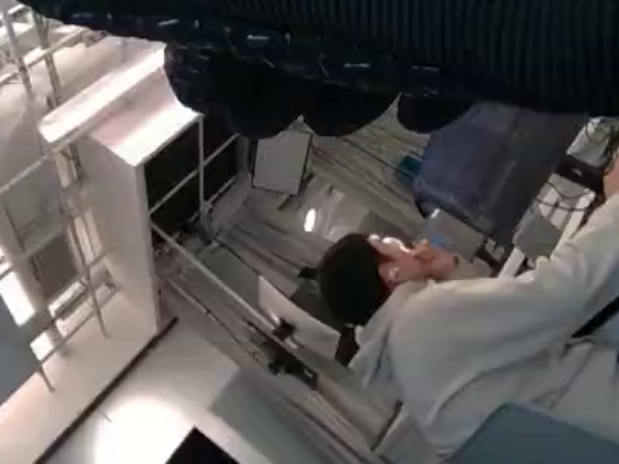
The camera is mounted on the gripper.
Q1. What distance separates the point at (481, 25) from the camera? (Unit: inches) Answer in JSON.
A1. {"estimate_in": 2.4}

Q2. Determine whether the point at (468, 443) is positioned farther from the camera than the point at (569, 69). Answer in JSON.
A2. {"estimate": true}

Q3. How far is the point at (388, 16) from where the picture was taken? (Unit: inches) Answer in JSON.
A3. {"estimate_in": 2.5}

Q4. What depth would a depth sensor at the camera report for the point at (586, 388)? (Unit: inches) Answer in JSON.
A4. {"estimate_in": 44.1}

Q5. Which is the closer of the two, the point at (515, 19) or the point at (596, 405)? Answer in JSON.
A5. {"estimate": "point at (515, 19)"}

